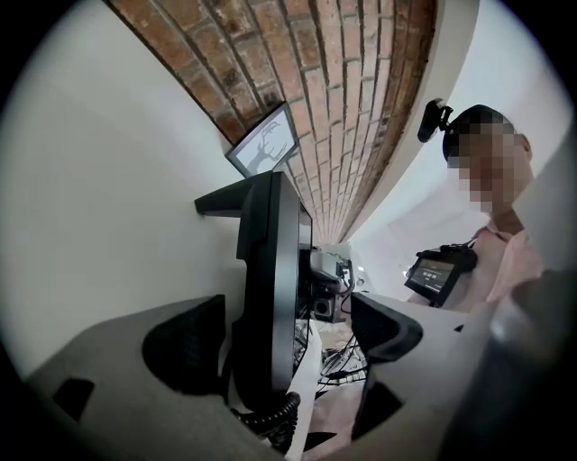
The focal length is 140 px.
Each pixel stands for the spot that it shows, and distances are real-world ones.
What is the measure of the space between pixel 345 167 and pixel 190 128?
0.641m

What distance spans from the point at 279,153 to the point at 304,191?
34.3 centimetres

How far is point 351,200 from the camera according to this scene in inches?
40.98

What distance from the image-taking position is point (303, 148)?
1.401ft

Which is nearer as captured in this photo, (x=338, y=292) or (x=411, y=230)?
(x=338, y=292)

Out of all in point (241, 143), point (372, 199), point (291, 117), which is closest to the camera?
point (241, 143)

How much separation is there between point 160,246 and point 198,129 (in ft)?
0.742

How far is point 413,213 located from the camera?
2.400 meters

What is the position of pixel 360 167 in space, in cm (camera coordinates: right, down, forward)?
(39.2, -33.6, 64.8)

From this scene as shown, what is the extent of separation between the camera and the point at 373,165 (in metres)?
0.655

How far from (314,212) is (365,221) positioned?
786 mm

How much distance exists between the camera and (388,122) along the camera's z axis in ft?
1.268

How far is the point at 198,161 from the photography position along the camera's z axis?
0.585 ft

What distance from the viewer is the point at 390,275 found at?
3571 mm

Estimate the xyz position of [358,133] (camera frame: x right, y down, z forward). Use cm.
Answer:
(27.2, -37.2, 42.5)

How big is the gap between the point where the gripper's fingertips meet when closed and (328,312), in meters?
0.123

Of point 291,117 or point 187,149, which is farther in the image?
point 291,117

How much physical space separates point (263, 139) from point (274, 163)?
0.288ft

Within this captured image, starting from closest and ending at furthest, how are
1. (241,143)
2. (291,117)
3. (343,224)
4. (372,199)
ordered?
1. (241,143)
2. (291,117)
3. (372,199)
4. (343,224)

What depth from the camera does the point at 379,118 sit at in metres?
0.367

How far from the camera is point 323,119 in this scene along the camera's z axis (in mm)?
339

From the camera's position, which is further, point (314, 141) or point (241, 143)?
point (314, 141)

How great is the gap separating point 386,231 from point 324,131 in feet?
13.075

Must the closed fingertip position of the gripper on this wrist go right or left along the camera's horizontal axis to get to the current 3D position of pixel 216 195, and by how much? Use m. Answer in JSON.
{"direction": "left", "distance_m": 0.081}

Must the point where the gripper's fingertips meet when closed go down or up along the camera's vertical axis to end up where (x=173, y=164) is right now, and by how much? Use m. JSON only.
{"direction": "up", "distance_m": 0.135}

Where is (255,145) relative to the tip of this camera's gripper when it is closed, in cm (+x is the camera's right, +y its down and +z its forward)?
(-8.3, -25.1, 17.4)

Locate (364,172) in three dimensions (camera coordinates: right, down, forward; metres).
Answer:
(0.452, -0.339, 0.703)
